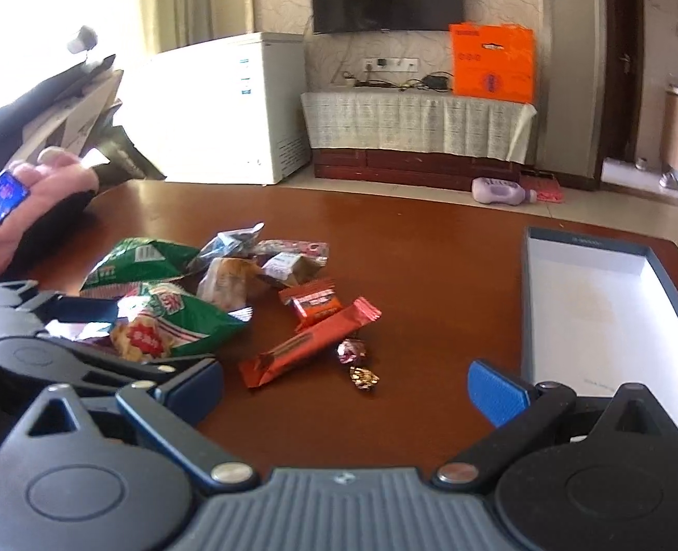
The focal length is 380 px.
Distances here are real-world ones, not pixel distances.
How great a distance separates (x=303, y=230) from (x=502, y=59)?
1579 mm

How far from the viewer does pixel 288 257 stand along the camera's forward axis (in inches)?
16.56

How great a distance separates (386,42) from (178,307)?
2.292 metres

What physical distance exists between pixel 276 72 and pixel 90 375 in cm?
209.8

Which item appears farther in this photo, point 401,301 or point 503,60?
point 503,60

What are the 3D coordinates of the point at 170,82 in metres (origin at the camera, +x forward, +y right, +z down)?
(1.970, -1.016, -1.154)

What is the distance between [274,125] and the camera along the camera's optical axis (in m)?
1.985

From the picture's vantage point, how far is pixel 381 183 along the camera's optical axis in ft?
6.869

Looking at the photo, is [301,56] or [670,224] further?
[301,56]

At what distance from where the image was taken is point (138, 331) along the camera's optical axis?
260mm

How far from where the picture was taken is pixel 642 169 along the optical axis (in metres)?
2.477

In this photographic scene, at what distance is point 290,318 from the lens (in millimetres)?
380

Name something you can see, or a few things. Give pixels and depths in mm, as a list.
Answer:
- open box [600,302]: 347 mm

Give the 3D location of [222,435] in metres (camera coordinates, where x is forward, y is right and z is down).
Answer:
(0.264, -0.087, 0.119)

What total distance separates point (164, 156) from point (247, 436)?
244.5 cm

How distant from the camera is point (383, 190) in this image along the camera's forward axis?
200.9cm

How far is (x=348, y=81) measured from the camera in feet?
7.376
